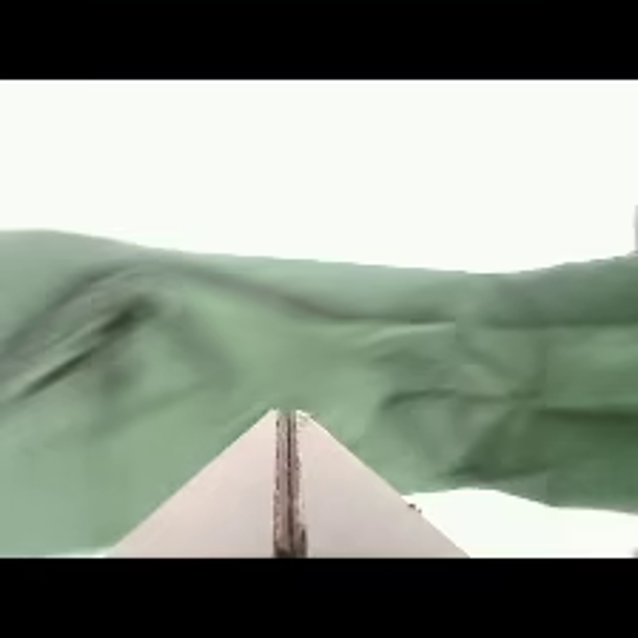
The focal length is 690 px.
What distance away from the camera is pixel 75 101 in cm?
32.4

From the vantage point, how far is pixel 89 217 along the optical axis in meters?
0.333

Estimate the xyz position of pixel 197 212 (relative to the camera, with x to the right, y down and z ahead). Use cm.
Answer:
(-5.3, -6.3, 36.3)

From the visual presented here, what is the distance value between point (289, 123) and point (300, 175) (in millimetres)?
29

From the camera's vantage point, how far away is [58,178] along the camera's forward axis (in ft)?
1.063

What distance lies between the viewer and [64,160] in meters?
0.325

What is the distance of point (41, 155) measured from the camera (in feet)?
1.050

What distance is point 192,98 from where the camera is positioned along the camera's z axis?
1.174 ft

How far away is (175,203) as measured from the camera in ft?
1.167

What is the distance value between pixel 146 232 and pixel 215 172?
5.1 centimetres

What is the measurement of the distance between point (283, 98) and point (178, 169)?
7.8 centimetres

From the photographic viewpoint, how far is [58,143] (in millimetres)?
323

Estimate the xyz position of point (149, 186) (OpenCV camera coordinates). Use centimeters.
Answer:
(-7.5, -7.3, 34.8)

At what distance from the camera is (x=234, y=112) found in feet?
1.222

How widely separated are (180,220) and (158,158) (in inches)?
1.32

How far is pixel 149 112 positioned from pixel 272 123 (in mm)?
72

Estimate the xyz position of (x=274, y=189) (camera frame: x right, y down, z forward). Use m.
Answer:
(-0.013, -0.079, 0.386)

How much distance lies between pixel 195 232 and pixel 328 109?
113mm
